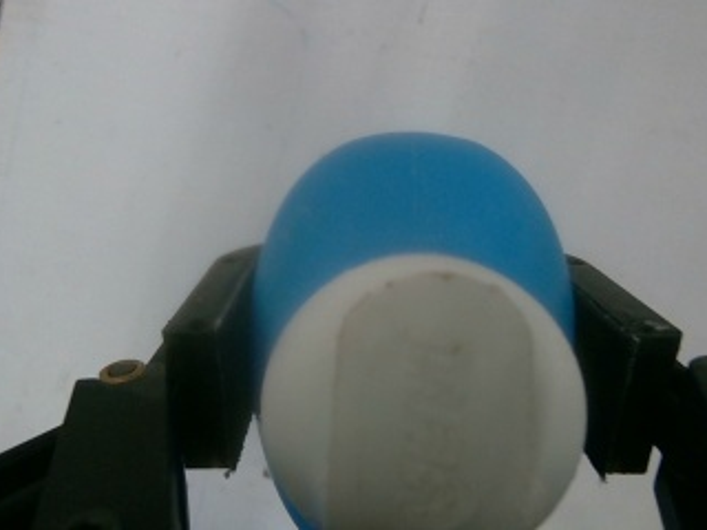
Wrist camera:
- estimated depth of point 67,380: 32.4 cm
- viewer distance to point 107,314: 31.8 cm
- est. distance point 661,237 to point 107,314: 35.6 cm
